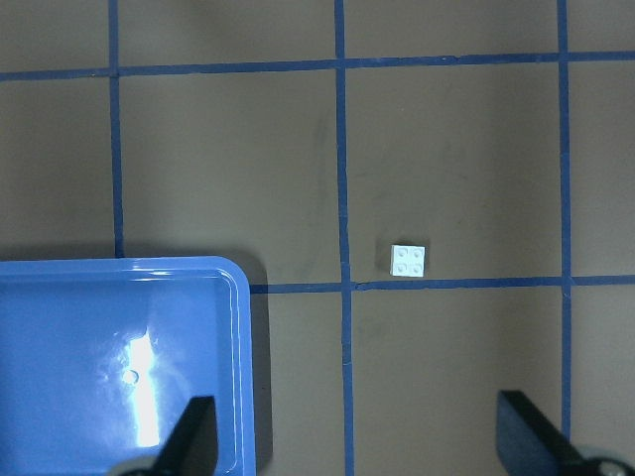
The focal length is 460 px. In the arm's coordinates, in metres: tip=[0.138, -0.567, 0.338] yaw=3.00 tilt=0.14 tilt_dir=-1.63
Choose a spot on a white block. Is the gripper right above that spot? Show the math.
White block: at (409, 258)
Where the gripper would land: (336, 300)
Offset right in the image: about 0.077 m
Offset up in the image: about 0.044 m
Image right, in the arm's axes = (cos(yaw), sin(yaw)) = (cos(3.00), sin(3.00)) = (-0.990, 0.141)
Image up, in the arm's axes = (-sin(yaw), cos(yaw)) = (-0.141, -0.990)
Move = offset right * image right + offset up * image up = 0.077 * (-0.990, 0.141) + 0.044 * (-0.141, -0.990) = (-0.082, -0.033) m
Target = tip + move = (0.138, -0.567) + (-0.082, -0.033) = (0.056, -0.600) m
Length of the move = sqrt((-0.082)^2 + (-0.033)^2) = 0.088 m
Lined up (within 0.02 m)? 0.088 >= 0.02, so no
